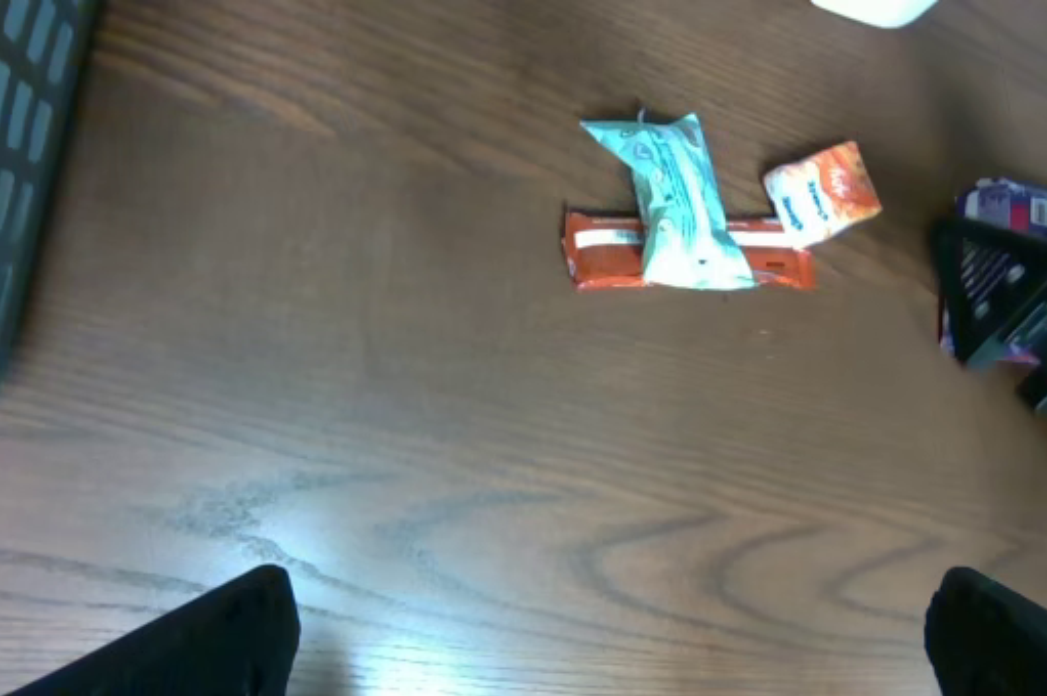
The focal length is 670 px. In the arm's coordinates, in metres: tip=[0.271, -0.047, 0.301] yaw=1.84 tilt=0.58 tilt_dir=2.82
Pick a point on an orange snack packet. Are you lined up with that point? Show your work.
Orange snack packet: at (599, 238)
Going straight down, the gripper lands at: (422, 434)
Error right in the image: about 0.099 m
Error up in the image: about 0.118 m
Image right, in the arm's axes = (cos(yaw), sin(yaw)) = (cos(1.84), sin(1.84)) = (-0.266, 0.964)
Image up, in the arm's axes = (-sin(yaw), cos(yaw)) = (-0.964, -0.266)
Move = error right * image right + error up * image up = 0.099 * (-0.266, 0.964) + 0.118 * (-0.964, -0.266) = (-0.140, 0.064) m
Goal = tip + move = (0.271, -0.047) + (-0.140, 0.064) = (0.131, 0.017) m
Length of the move = sqrt((-0.140)^2 + 0.064^2) = 0.154 m
Lined up (within 0.02 m)? 0.154 >= 0.02, so no
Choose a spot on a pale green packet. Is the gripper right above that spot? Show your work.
Pale green packet: at (695, 258)
Going straight down, the gripper lands at: (422, 434)
Error right in the image: about 0.143 m
Error up in the image: about 0.102 m
Image right, in the arm's axes = (cos(yaw), sin(yaw)) = (cos(1.84), sin(1.84)) = (-0.266, 0.964)
Image up, in the arm's axes = (-sin(yaw), cos(yaw)) = (-0.964, -0.266)
Move = error right * image right + error up * image up = 0.143 * (-0.266, 0.964) + 0.102 * (-0.964, -0.266) = (-0.136, 0.111) m
Goal = tip + move = (0.271, -0.047) + (-0.136, 0.111) = (0.135, 0.064) m
Length of the move = sqrt((-0.136)^2 + 0.111^2) = 0.176 m
Lined up (within 0.02 m)? 0.176 >= 0.02, so no
